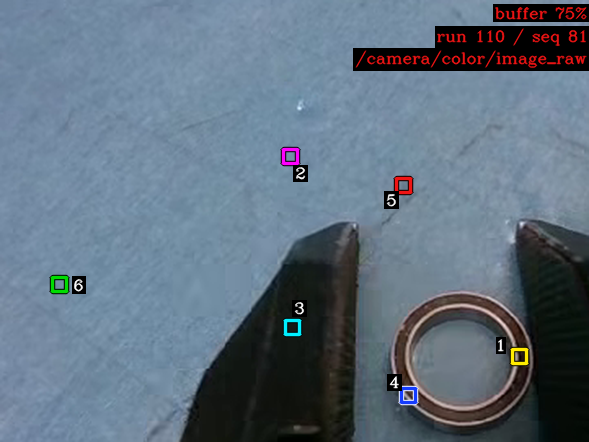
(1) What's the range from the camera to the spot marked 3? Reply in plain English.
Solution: The estimated depth of the spot marked 3 from the camera is 3.0 inches.
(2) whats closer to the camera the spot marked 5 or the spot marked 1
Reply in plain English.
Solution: Checking the spot marked 5 against the spot marked 1, the one with less depth is the spot marked 1.
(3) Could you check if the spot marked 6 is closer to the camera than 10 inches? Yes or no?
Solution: yes
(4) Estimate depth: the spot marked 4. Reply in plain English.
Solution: The distance between the lens and the spot marked 4 is 3.7 inches.
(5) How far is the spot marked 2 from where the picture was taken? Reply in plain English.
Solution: Seen from the camera, the spot marked 2 lies at a depth of 5.1 inches.
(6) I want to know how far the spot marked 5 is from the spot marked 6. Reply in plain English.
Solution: The segment joining the spot marked 5 and the spot marked 6 has a length of 2.6 inches.
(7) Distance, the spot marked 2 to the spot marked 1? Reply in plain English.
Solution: Measured in 3D, the distance from the spot marked 2 to the spot marked 1 is 2.3 inches.
